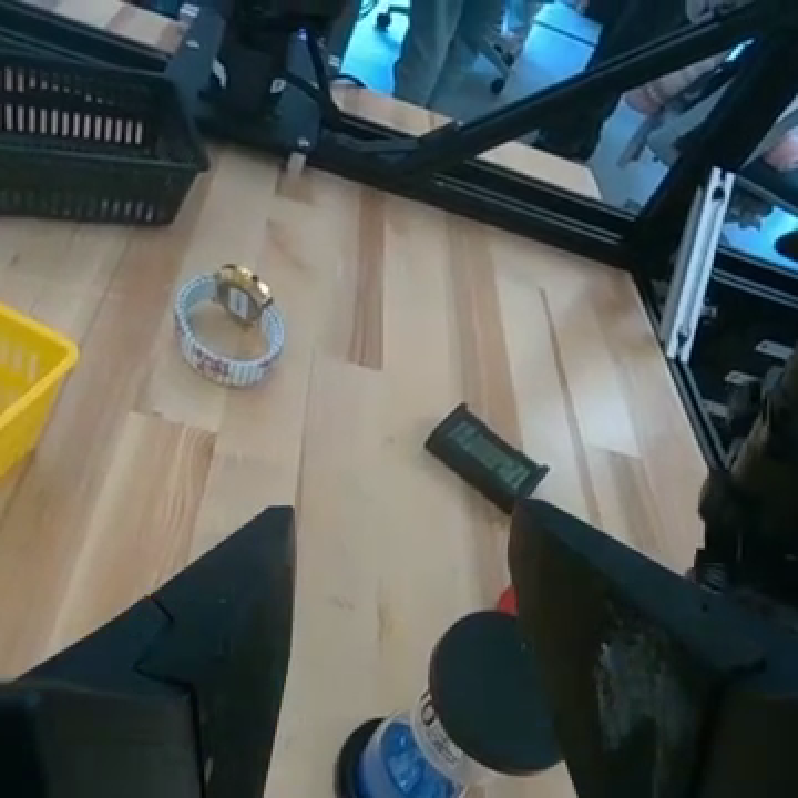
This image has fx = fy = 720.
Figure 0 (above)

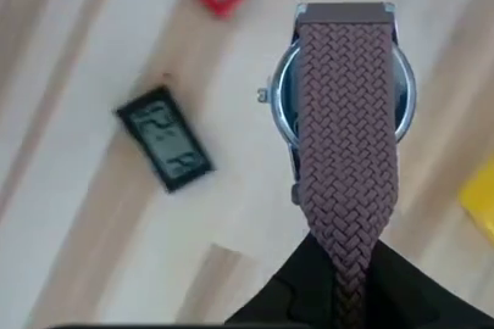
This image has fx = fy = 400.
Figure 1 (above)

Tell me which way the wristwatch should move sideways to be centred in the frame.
left
